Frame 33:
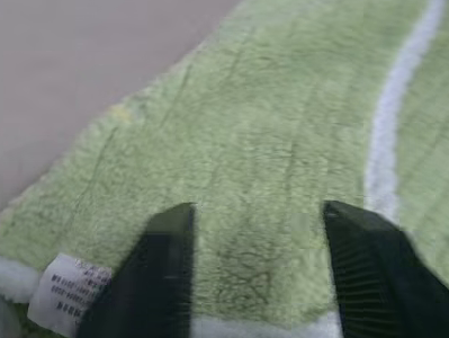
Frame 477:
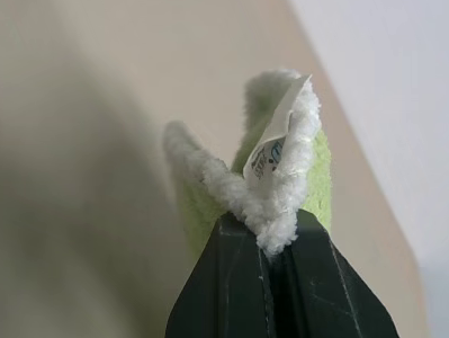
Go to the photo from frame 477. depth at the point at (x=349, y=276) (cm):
7
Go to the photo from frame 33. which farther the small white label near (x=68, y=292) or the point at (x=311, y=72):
point at (x=311, y=72)
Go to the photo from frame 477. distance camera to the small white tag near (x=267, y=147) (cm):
9
